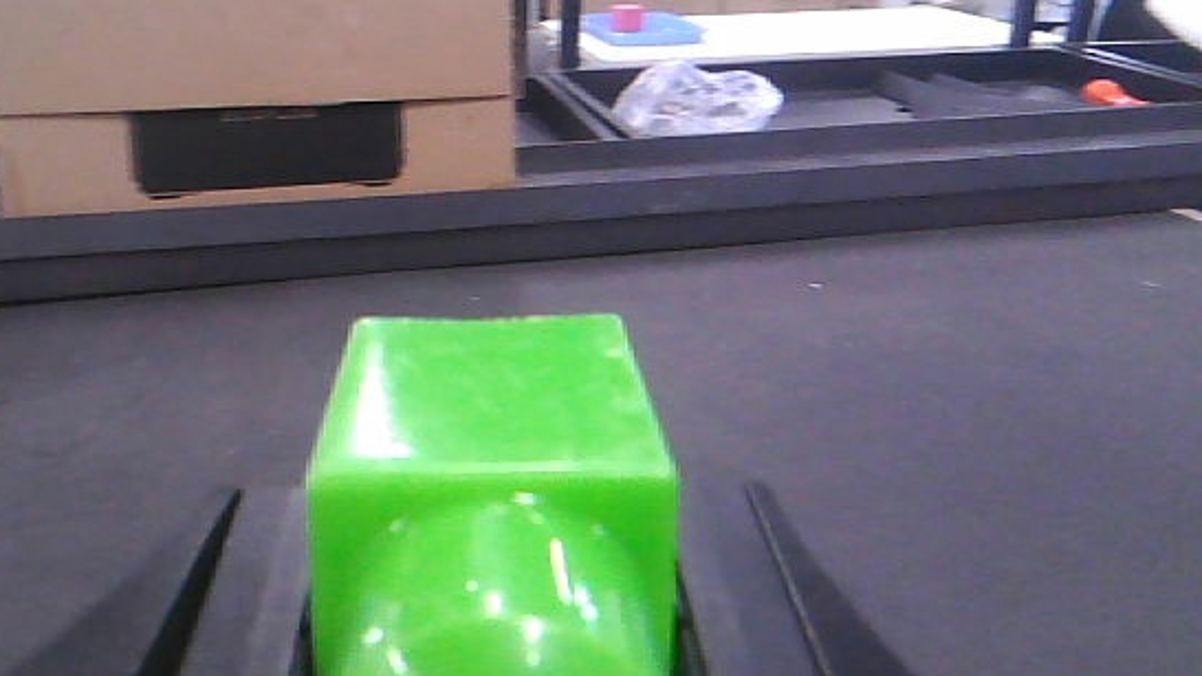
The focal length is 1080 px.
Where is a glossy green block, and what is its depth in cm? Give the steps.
Position in the image: (485, 406)
Edge pixels: (309, 571), (679, 568)
Size in the image = sqrt((679 - 309)^2 + (571 - 568)^2) = 370 px
Actual size ≈ 3.2 cm
Distance from the camera = focal length * actual size / size in the image = 1080 * 3.2 / 370 = 9.3 cm
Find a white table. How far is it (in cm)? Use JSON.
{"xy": [828, 31], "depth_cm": 239.6}
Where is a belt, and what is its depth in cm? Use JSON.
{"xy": [938, 360], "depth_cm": 83.2}
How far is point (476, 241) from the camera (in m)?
1.001
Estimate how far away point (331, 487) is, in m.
0.092
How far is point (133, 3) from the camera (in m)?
0.896
